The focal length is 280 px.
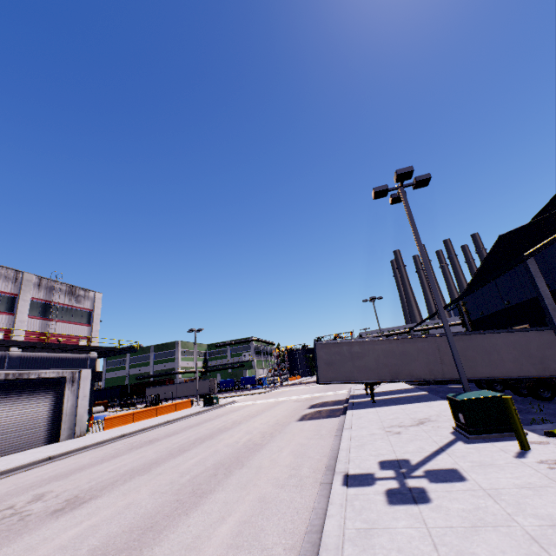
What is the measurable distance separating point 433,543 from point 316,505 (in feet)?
8.58

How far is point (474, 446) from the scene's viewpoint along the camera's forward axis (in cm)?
745

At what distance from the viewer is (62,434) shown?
19734mm

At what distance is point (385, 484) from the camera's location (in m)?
5.90

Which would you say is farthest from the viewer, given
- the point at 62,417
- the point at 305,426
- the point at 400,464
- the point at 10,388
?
the point at 62,417

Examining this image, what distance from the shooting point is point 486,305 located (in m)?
26.2

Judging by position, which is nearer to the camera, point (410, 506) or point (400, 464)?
point (410, 506)

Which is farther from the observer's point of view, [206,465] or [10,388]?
[10,388]

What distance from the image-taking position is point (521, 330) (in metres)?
16.5

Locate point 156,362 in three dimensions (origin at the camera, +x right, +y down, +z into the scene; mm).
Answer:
(-33676, 23537, 77250)

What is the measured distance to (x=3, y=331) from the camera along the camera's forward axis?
24297mm

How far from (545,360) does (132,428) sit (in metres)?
28.0

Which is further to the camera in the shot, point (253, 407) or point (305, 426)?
point (253, 407)

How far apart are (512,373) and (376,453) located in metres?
13.4

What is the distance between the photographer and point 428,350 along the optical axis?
1747 cm

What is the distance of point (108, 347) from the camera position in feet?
101

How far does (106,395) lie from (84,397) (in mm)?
62759

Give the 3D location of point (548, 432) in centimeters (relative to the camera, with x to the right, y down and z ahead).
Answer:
(762, 434, 783)

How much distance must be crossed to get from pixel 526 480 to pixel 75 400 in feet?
86.0

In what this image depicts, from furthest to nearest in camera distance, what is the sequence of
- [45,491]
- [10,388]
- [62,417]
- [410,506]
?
1. [62,417]
2. [10,388]
3. [45,491]
4. [410,506]

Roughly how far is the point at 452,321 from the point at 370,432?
76.0m

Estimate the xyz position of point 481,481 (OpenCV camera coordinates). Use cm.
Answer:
(398, 398, 544)

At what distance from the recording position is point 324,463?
8.55 m
